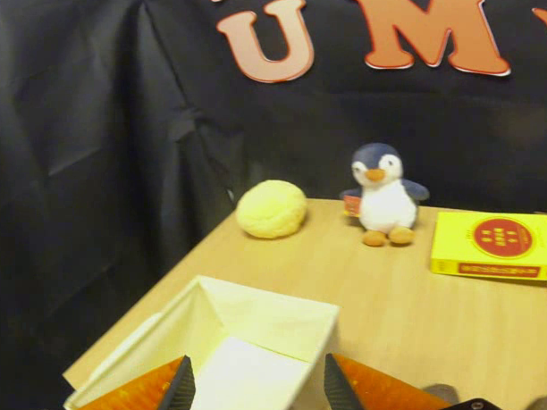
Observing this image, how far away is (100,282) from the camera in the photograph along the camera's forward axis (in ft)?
2.687

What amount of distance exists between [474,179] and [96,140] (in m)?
1.127

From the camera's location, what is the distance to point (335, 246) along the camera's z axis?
62.2cm

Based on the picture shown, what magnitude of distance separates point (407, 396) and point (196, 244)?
1205 millimetres

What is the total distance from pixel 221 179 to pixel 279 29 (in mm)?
722

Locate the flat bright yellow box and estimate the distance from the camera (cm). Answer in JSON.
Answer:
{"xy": [496, 246], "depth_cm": 41.9}

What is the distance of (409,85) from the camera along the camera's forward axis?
2.079 ft

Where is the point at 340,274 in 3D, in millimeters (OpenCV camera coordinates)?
(129, 150, 537)

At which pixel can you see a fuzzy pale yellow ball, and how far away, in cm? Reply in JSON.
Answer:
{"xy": [272, 209], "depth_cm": 66.1}

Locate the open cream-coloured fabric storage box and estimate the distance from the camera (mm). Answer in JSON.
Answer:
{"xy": [244, 355], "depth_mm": 379}

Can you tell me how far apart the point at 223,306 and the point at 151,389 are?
28.4 cm

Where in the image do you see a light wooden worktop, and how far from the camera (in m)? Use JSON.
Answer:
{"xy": [476, 337], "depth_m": 0.315}

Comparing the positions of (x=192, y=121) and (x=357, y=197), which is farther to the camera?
(x=192, y=121)

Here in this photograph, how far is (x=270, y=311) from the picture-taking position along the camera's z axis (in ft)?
1.047

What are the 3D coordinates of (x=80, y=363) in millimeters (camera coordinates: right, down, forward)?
(-376, 342, 399)

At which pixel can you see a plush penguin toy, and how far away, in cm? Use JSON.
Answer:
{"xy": [385, 194], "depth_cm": 58.4}

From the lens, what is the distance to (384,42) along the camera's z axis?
1.956 ft

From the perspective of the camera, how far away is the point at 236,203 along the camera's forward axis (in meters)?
1.273

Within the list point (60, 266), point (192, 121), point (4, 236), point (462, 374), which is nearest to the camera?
point (462, 374)

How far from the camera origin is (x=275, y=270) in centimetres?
59.7

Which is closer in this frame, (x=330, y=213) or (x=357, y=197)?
(x=357, y=197)

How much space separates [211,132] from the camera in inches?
43.98
